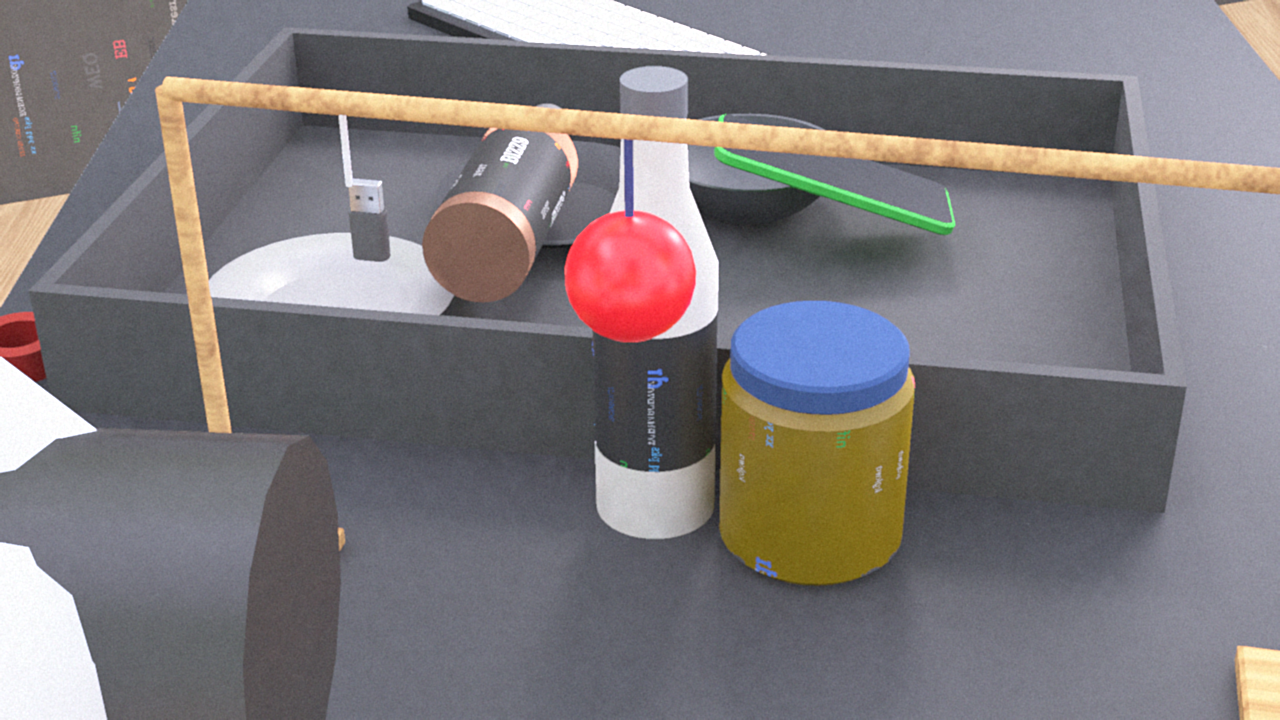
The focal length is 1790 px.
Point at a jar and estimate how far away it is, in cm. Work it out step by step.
Position in the image: (815, 442)
Edges: (814, 585), (820, 301)
Apparent span = √((820 - 814)² + (585 - 301)²) = 284 px
Actual span ≈ 13.5 cm
Depth = focal length · actual span / apparent span = 1790 · 13.5 / 284 = 85.1 cm
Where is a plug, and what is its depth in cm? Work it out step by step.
Position in the image: (368, 221)
Edges: (365, 180), (372, 261)
Apparent span = √((372 - 365)² + (261 - 180)²) = 81 px
Actual span ≈ 3.3 cm
Depth = focal length · actual span / apparent span = 1790 · 3.3 / 81 = 72.9 cm
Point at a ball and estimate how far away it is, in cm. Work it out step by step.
Position in the image: (630, 276)
Edges: (584, 230), (676, 322)
Apparent span = √((676 - 584)² + (322 - 230)²) = 130 px
Actual span ≈ 4.8 cm
Depth = focal length · actual span / apparent span = 1790 · 4.8 / 130 = 66.1 cm
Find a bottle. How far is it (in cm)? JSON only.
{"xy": [668, 369], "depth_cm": 84.0}
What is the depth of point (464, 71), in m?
1.278
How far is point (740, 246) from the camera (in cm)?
115.2
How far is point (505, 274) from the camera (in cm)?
103.6
